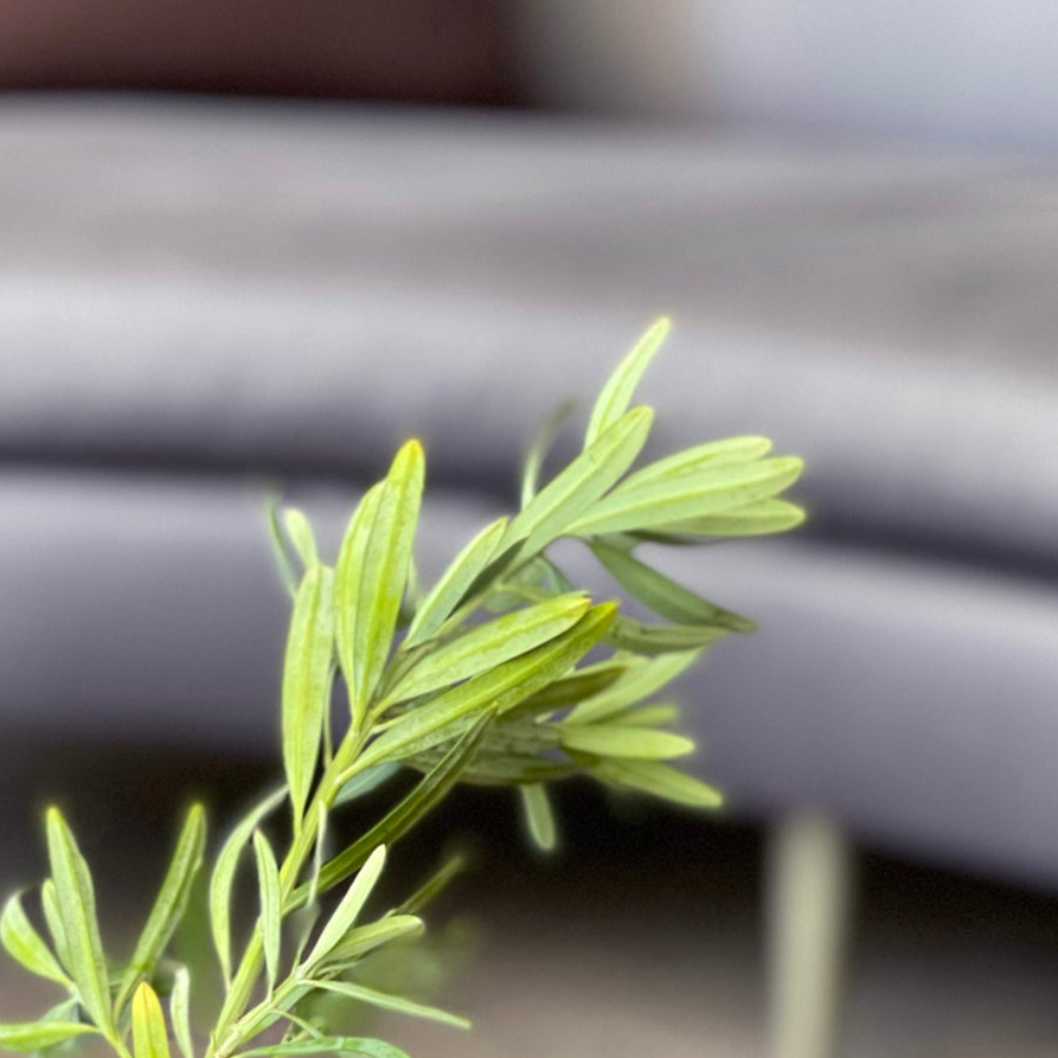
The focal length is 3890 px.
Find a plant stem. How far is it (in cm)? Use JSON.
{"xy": [257, 937], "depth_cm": 74.2}
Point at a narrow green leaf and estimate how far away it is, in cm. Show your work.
Location: (377, 570)
Edges: (353, 705), (409, 440)
Apparent size = sqrt((409 - 353)^2 + (705 - 440)^2) = 271 px
Actual size ≈ 5.2 cm
Depth = focal length * actual size / apparent size = 3890 * 5.2 / 271 = 74.6 cm
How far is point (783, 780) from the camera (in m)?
1.609
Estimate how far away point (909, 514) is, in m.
1.540
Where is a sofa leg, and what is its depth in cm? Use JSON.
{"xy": [807, 954], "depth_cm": 164.1}
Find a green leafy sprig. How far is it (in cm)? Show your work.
Location: (410, 749)
Edges: (46, 1050), (718, 442)
Apparent size = sqrt((718 - 46)^2 + (1050 - 442)^2) = 906 px
Actual size ≈ 17.8 cm
Depth = focal length * actual size / apparent size = 3890 * 17.8 / 906 = 76.4 cm
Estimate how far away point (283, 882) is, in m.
0.747
